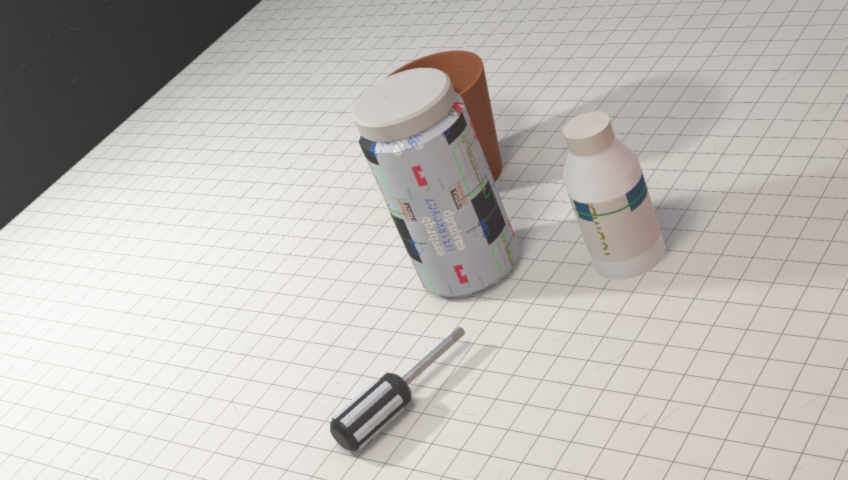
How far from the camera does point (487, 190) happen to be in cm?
87.6

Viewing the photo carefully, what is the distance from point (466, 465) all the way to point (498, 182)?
0.977ft

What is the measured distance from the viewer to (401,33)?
129.5 cm

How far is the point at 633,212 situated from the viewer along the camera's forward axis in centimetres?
83.5

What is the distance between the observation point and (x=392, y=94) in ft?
2.815

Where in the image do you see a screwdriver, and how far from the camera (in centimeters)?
[381,401], 81.4 centimeters

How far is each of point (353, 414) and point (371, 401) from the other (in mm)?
14

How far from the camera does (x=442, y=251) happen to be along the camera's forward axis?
2.885ft

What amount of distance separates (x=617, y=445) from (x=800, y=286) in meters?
0.156

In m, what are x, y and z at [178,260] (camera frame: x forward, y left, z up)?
(1.087, 0.201, -0.017)

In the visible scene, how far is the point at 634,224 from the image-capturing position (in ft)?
2.753

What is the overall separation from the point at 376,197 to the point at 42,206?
38.5 cm

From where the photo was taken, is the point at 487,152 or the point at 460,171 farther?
the point at 487,152

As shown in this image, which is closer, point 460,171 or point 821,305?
point 821,305

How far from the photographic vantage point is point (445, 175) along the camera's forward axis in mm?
849

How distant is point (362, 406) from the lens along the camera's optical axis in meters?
0.810

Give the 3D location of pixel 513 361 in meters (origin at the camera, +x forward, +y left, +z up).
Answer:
(0.834, -0.056, -0.076)

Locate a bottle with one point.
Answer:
[610, 199]

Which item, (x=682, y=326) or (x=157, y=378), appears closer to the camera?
(x=682, y=326)
